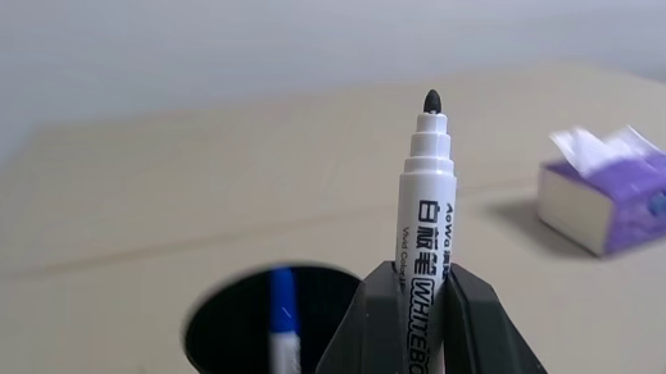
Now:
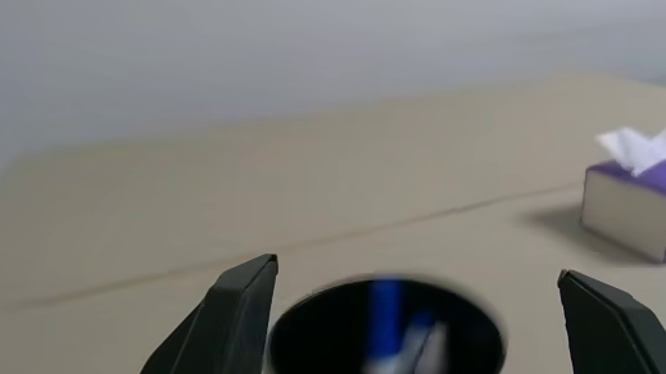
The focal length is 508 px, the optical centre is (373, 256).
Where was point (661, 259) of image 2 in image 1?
[600, 254]
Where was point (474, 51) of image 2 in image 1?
[474, 38]
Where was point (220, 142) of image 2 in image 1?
[217, 124]
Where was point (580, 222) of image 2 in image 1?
[536, 216]
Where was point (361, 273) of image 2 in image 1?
[325, 256]
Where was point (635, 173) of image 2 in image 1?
[583, 172]
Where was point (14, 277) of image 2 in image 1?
[17, 247]
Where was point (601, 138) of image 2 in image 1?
[556, 138]
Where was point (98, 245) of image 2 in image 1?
[93, 220]
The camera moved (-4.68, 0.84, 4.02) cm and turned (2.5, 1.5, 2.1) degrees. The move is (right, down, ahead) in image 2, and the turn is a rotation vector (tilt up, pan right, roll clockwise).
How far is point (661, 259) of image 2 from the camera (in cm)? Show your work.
Same point in image 1: (600, 254)
Lens distortion: small
Corrected for the turn = (600, 254) rotated by (-2.5, -1.5, -2.1) degrees = (585, 268)
Parallax in x = 585 - 661 = -76 px
Pixels from centre = 585 - 373 = 212 px
Depth = (focal length · move right - pixels from centre · move ahead) / parallax = (508 · (-4.68) - 212 · 4.02) / (-76) = (-2377.44 - 852.24) / (-76) = -3229.68 / (-76) = 42.5 cm
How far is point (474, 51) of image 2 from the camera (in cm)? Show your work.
Same point in image 1: (474, 38)
Lens distortion: small
Corrected for the turn = (474, 38) rotated by (-2.5, -1.5, -2.1) degrees = (451, 61)
Parallax in x = 451 - 474 = -23 px
Pixels from centre = 451 - 373 = 78 px
Depth = (focal length · move right - pixels from centre · move ahead) / parallax = (508 · (-4.68) - 78 · 4.02) / (-23) = (-2377.44 - 313.56) / (-23) = -2691 / (-23) = 117.0 cm
